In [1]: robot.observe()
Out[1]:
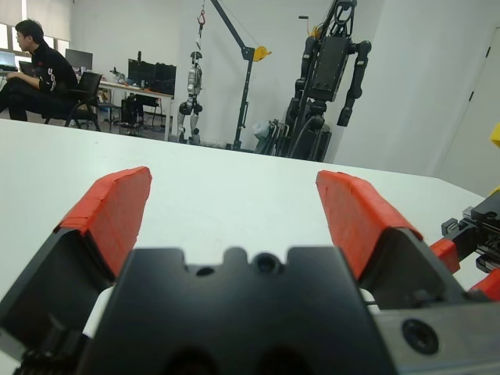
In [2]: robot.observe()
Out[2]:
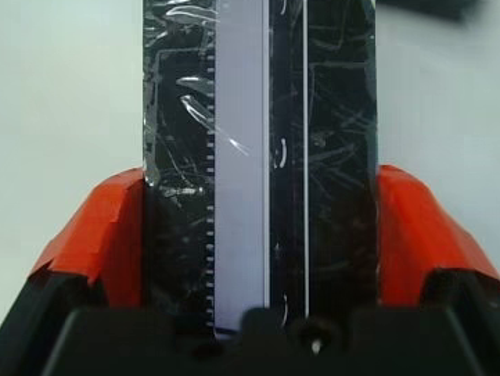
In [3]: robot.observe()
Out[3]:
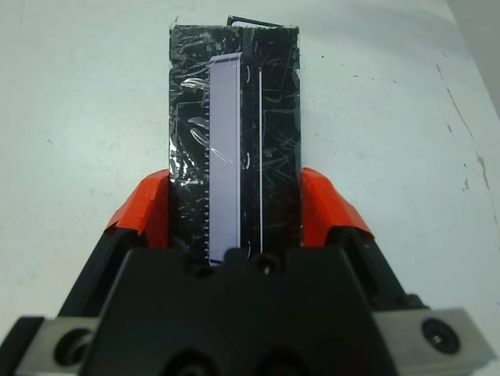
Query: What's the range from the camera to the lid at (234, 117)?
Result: The lid at (234, 117) sits about 0.11 m away.
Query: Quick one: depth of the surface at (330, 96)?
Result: 0.18 m from the camera.
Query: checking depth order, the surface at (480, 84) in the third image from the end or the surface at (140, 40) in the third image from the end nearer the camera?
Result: That's the surface at (480, 84) in the third image from the end.
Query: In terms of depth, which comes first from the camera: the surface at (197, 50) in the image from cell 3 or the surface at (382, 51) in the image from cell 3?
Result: The surface at (197, 50) in the image from cell 3 is closer.
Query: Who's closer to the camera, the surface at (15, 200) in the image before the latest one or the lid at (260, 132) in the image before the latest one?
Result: the lid at (260, 132) in the image before the latest one
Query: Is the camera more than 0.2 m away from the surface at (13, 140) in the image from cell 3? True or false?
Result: false
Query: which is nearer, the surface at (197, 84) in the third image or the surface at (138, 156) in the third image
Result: The surface at (197, 84) in the third image is the nearer one.
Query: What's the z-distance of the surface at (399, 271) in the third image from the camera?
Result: The surface at (399, 271) in the third image sits about 0.14 m away.
